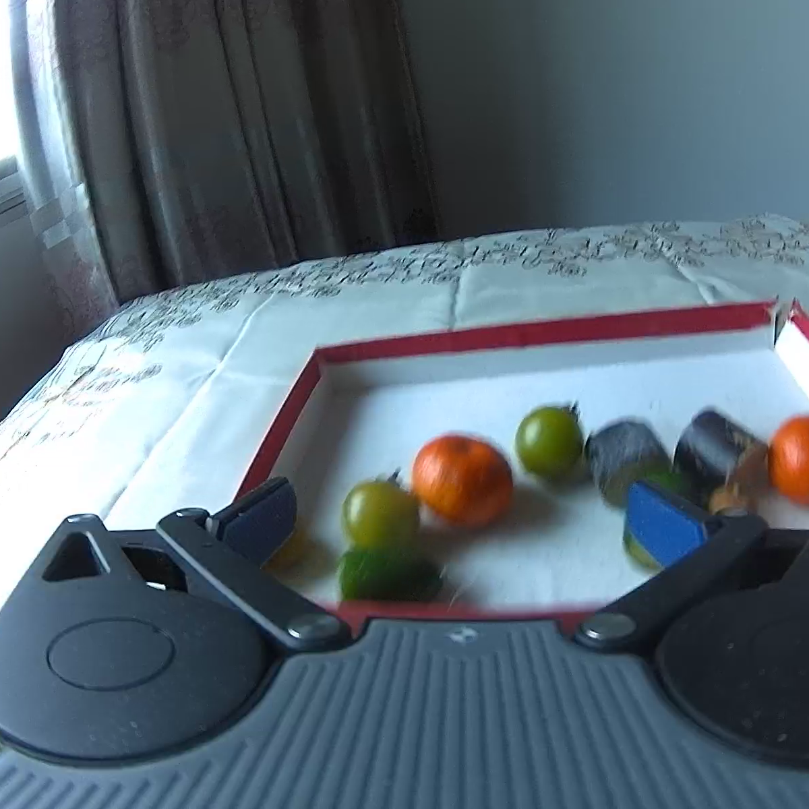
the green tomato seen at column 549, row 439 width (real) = 3.2 centimetres
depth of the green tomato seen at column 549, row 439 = 22.8 centimetres
